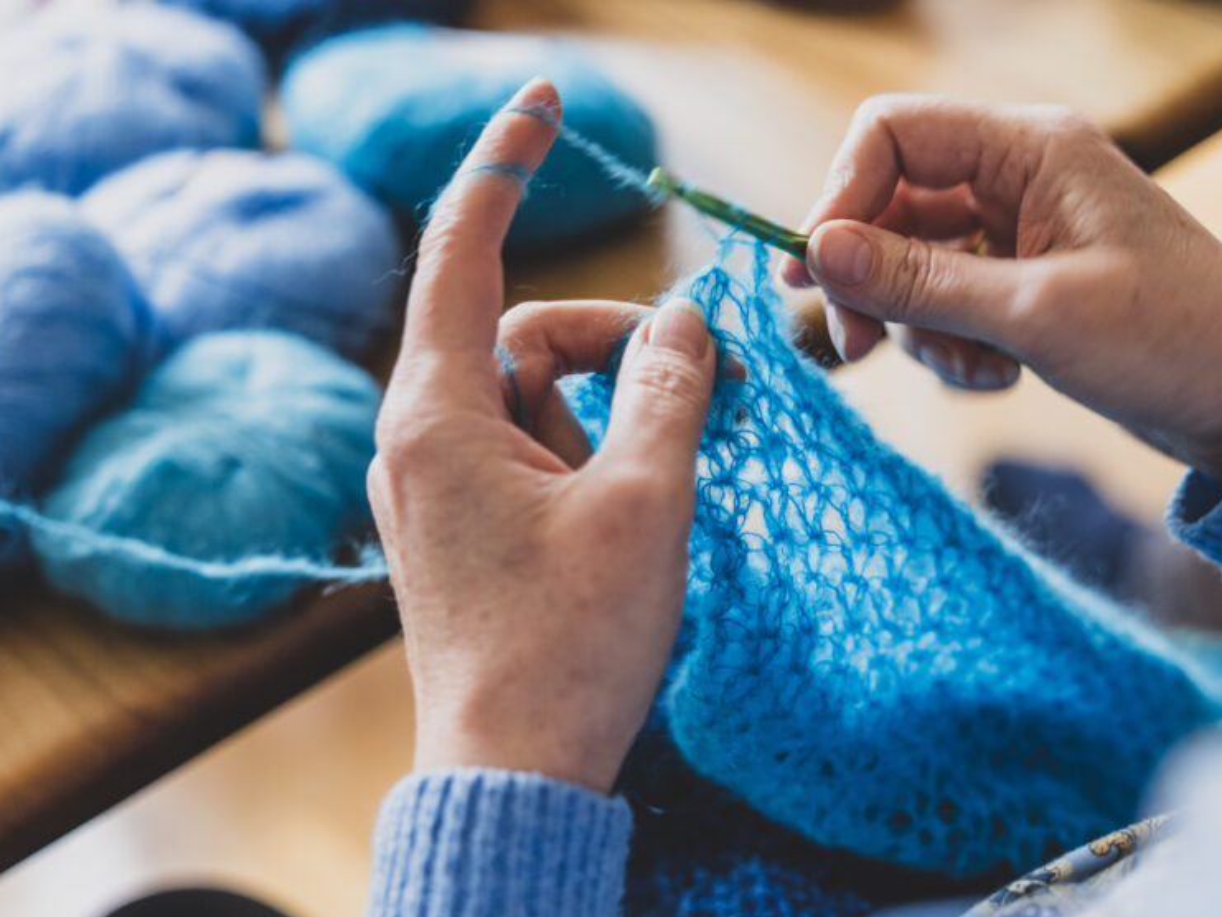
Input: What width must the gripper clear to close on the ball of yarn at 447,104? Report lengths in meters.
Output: 0.065
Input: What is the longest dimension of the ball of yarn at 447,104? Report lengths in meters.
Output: 0.130
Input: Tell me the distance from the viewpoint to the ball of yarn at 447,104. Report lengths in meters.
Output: 0.532
